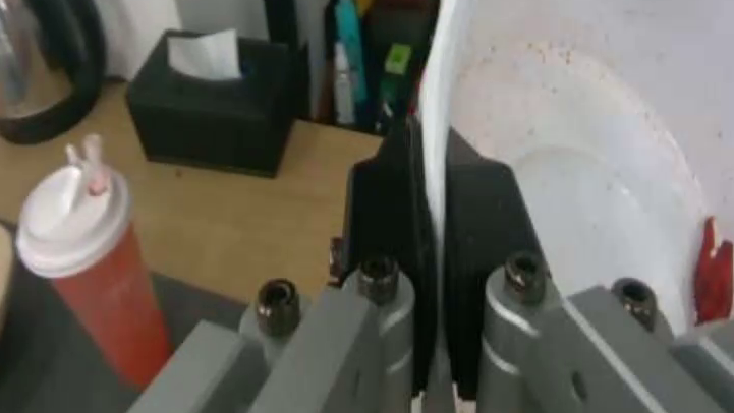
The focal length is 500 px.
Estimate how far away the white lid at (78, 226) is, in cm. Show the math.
Physical size ≈ 8.2 cm
Opposite edges: (37, 185), (106, 254)
Size in the image = √((106 − 37)² + (254 − 185)²) = 98 px
Distance from the camera = focal length × physical size / size in the image = 500 × 8.2 / 98 = 41.8 cm
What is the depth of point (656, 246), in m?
0.201
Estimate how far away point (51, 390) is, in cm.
52.5
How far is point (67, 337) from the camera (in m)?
0.561
